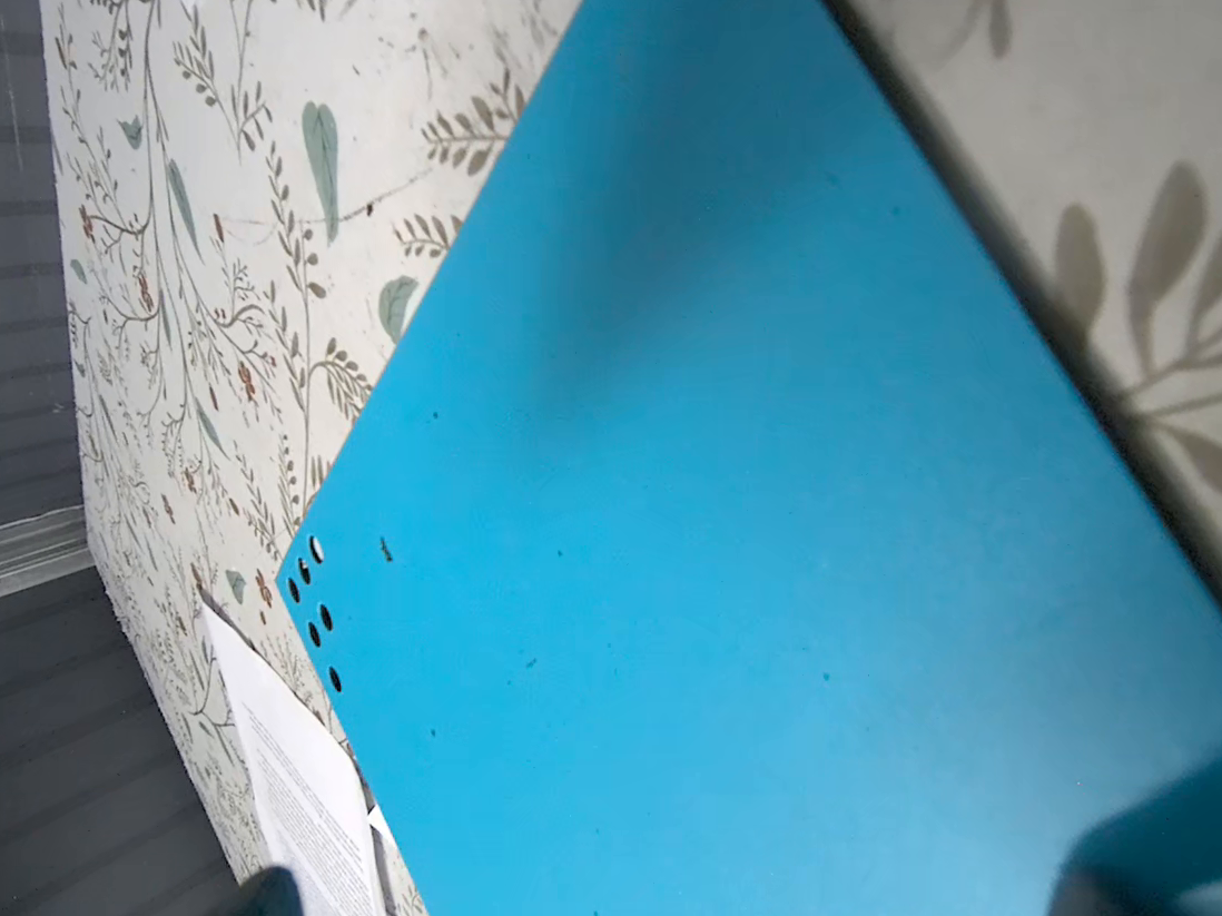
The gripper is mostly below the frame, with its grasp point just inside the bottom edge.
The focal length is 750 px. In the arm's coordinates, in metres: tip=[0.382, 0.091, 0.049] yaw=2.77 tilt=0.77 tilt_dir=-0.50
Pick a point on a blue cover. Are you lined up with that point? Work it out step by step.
Blue cover: pixel (780, 632)
Going straight down, the gripper lands at: (812, 776)
Offset right in the picture ≈ -0.007 m
Offset up in the picture ≈ 0.021 m
Picture right, in the arm's axes = (cos(yaw), sin(yaw)) = (cos(2.77), sin(2.77)) = (-0.932, 0.363)
Picture up, in the arm's axes = (-sin(yaw), cos(yaw)) = (-0.363, -0.932)
Move = offset right × picture right + offset up × picture up = -0.007 × (-0.932, 0.363) + 0.021 × (-0.363, -0.932) = (-0.001, -0.022) m
Target = tip + move = (0.382, 0.091) + (-0.001, -0.022) = (0.381, 0.069) m
Length of the move = √((-0.001)² + (-0.022)²) = 0.022 m
Lined up (within 0.02 m)? 0.022 ≥ 0.02, so no
